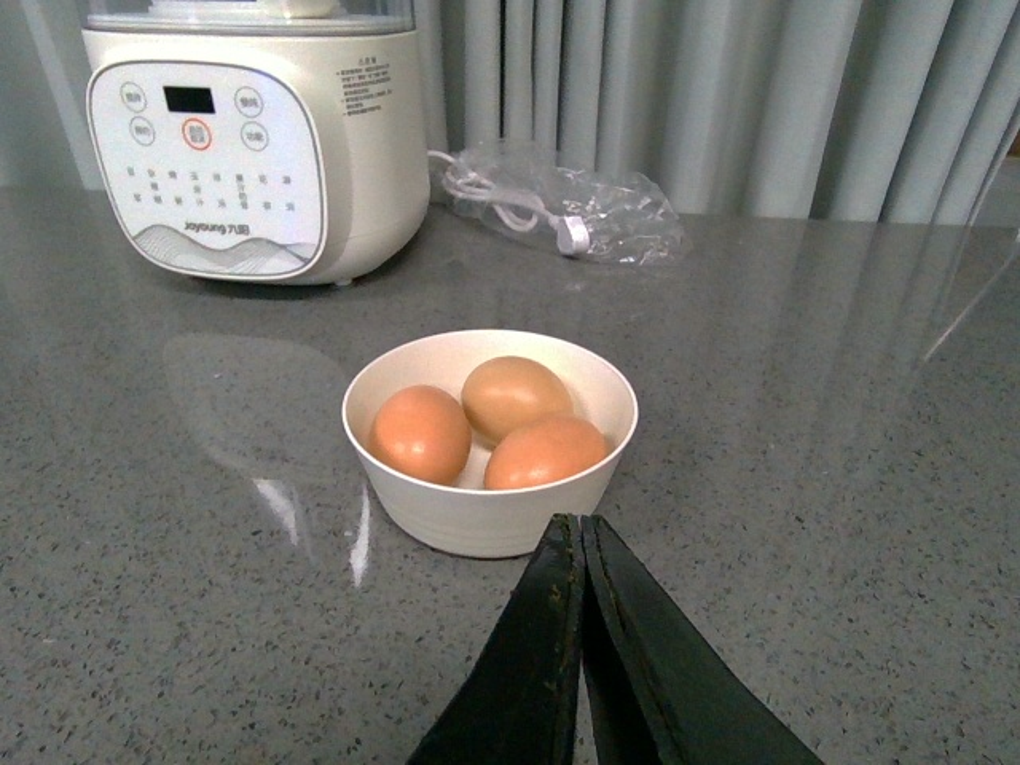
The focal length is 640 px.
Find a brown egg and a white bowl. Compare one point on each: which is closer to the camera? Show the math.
Brown egg: at (419, 437), depth ≈ 24.9 cm
White bowl: at (462, 518), depth ≈ 22.2 cm
Compare the depths: 22.2 < 24.9
Answer: white bowl
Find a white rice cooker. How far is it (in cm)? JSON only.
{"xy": [257, 126], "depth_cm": 37.7}
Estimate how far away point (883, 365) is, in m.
0.388
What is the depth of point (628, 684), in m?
0.068
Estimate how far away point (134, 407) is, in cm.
33.7
